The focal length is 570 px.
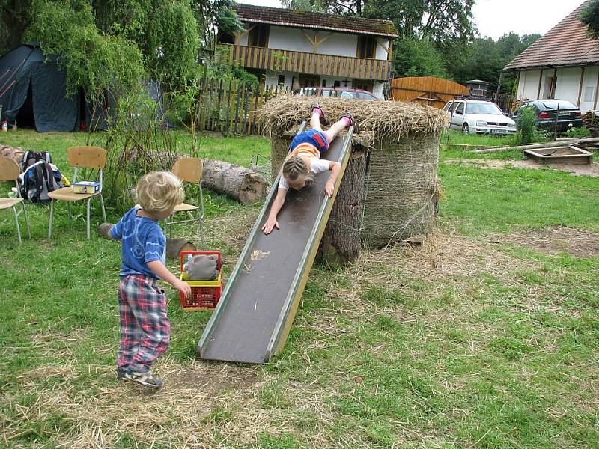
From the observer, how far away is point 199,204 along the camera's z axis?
27.2ft

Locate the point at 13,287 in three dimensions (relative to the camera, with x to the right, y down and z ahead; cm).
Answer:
(-259, 57, 520)

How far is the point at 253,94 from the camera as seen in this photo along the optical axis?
17312mm

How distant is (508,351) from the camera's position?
14.4 ft

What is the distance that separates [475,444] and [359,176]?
343 centimetres

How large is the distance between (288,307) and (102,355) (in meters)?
1.36

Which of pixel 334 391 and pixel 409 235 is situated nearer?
pixel 334 391

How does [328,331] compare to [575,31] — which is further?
[575,31]

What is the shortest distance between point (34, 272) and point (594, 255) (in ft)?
20.5

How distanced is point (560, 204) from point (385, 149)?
4638mm

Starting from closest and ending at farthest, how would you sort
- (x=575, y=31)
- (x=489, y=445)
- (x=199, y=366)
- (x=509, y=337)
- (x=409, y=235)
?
1. (x=489, y=445)
2. (x=199, y=366)
3. (x=509, y=337)
4. (x=409, y=235)
5. (x=575, y=31)

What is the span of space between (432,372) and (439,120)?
145 inches

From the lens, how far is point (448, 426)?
3375mm

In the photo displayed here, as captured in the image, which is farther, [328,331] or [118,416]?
[328,331]

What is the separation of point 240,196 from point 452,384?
544 centimetres

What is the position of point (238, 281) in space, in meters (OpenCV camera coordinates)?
(-0.49, 0.46, 4.64)

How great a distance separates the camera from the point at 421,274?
6.05 metres

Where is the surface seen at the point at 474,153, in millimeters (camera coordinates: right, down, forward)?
(4708, -1905, 15445)

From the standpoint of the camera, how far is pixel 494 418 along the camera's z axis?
11.3ft

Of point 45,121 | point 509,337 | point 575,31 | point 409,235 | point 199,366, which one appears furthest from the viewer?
point 575,31

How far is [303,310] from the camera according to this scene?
498 cm

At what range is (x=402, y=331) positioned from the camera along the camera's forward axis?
467 cm

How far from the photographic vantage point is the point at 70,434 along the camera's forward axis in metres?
3.15
